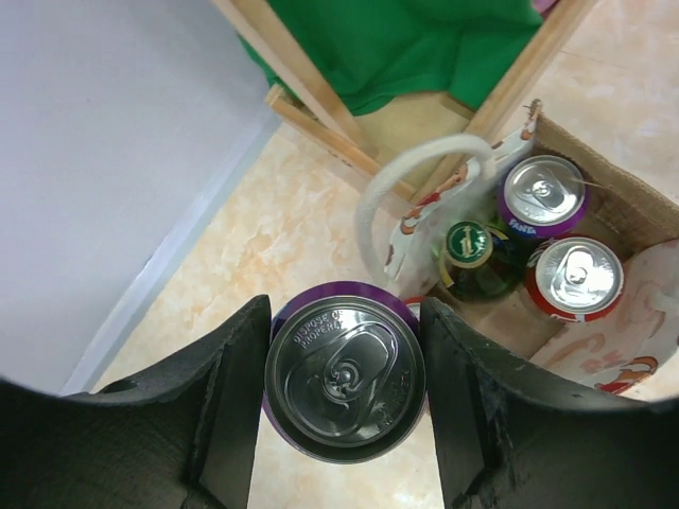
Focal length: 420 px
The point at (x=378, y=99) appears at a camera distance of 0.469 metres.
The point at (x=383, y=389) appears at a camera distance of 0.131 metres.
The purple can at pixel (x=345, y=375) appears at a camera distance of 0.131 metres.
